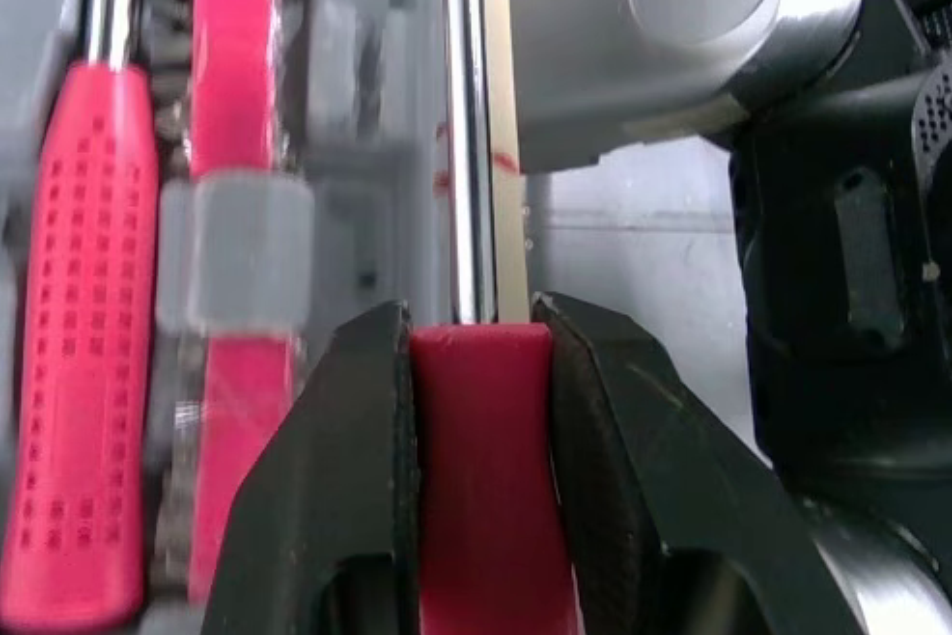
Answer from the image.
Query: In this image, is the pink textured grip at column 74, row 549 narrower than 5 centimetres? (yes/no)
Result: Yes
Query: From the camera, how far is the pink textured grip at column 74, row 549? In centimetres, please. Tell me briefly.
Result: Somewhere near 12.7 centimetres.
